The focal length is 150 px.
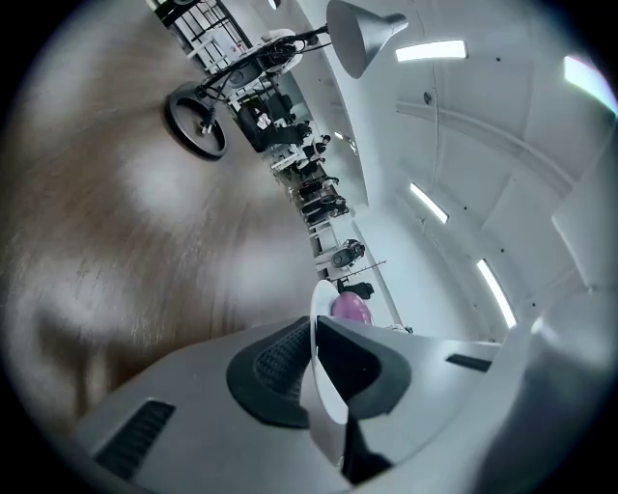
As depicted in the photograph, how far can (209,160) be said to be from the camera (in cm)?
19.7

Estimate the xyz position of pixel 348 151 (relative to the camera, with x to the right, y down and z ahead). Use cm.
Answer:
(124.2, -316.0, 430.1)

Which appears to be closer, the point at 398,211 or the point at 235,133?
the point at 235,133

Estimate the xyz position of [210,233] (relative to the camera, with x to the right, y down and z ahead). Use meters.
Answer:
(-0.128, -0.016, 0.164)

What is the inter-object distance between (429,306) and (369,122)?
15.253 ft

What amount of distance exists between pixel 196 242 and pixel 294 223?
16.53 inches

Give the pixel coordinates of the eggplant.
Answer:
[351, 309]

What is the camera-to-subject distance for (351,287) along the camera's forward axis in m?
3.640

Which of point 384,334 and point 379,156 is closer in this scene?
point 384,334

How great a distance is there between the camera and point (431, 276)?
9.909 feet

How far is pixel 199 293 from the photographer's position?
0.122 m

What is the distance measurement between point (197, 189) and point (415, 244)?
179.59 inches

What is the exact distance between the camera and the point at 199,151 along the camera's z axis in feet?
0.581

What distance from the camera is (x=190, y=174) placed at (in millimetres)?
155

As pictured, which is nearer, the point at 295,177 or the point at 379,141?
the point at 379,141

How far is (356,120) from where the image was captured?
274.7 cm

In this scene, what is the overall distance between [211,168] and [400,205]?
528.8 centimetres

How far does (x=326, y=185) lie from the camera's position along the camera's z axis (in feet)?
15.180
